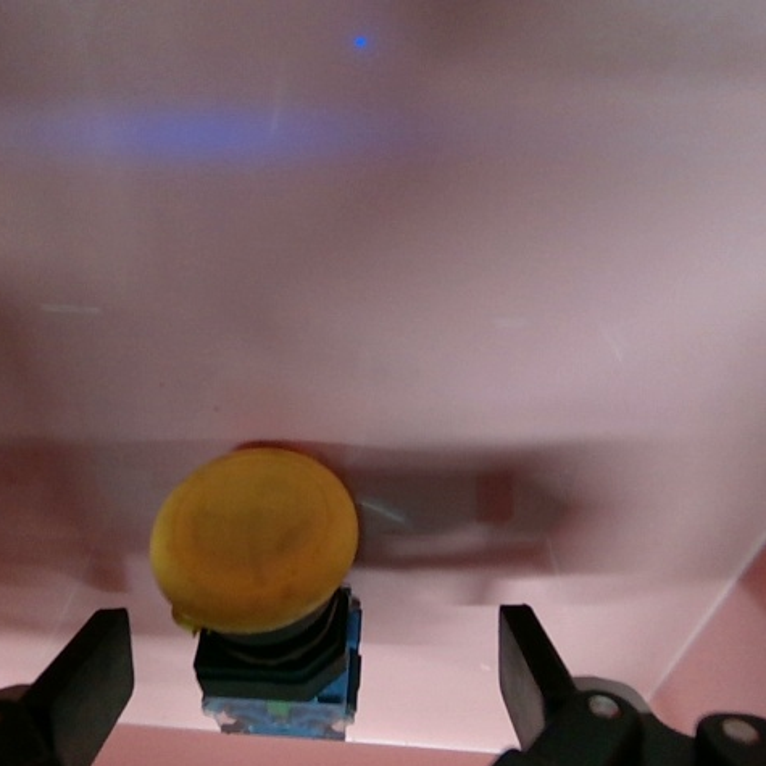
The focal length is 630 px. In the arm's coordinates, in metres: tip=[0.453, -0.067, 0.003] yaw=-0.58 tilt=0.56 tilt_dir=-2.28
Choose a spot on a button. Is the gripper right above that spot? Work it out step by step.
Button: at (260, 568)
Going straight down, the gripper lands at: (315, 616)
Error right in the image ≈ -0.005 m
Error up in the image ≈ 0.050 m
Image right, in the arm's axes = (cos(yaw), sin(yaw)) = (cos(-0.58), sin(-0.58)) = (0.836, -0.548)
Image up, in the arm's axes = (-sin(yaw), cos(yaw)) = (0.548, 0.836)
Move = error right × image right + error up × image up = -0.005 × (0.836, -0.548) + 0.050 × (0.548, 0.836) = (0.023, 0.045) m
Goal = tip + move = (0.453, -0.067) + (0.023, 0.045) = (0.476, -0.022) m
Length of the move = √(0.023² + 0.045²) = 0.051 m
Lined up (within 0.02 m)? 0.051 ≥ 0.02, so no
